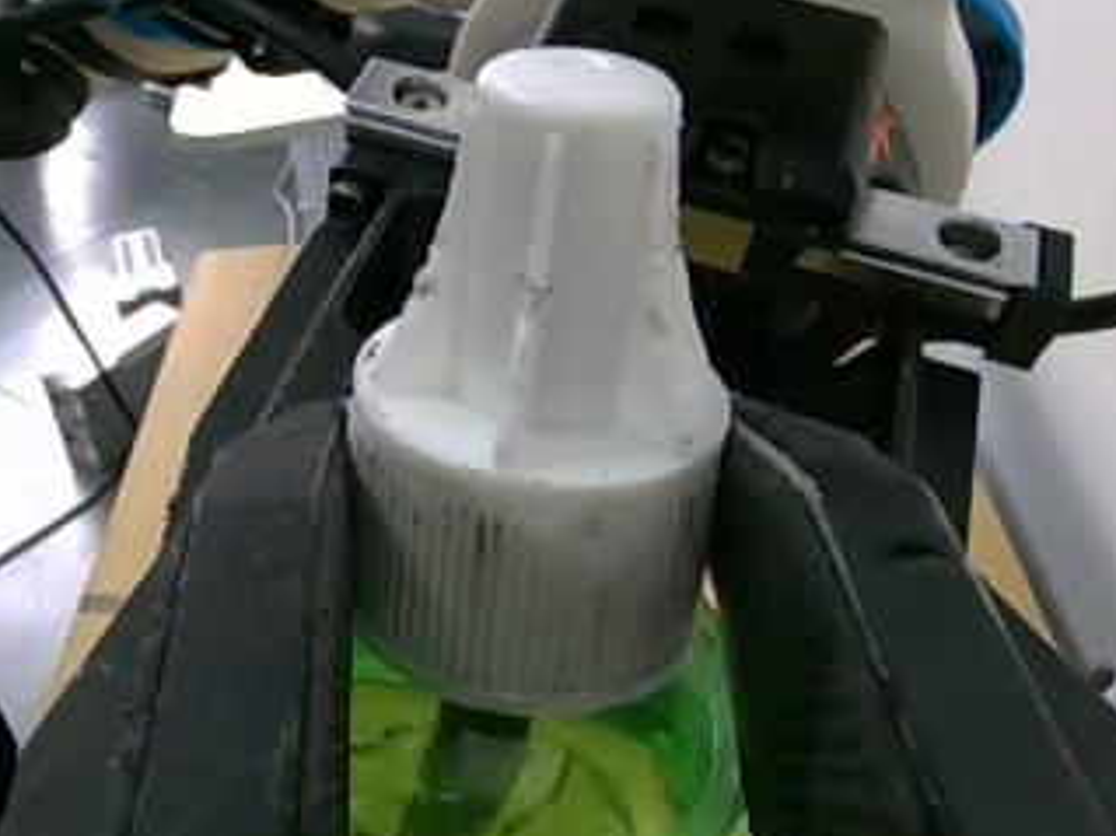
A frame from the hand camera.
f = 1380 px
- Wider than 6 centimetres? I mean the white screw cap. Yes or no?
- no
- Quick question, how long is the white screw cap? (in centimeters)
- approx. 4.5 centimetres
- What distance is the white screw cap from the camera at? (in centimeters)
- approx. 8.6 centimetres
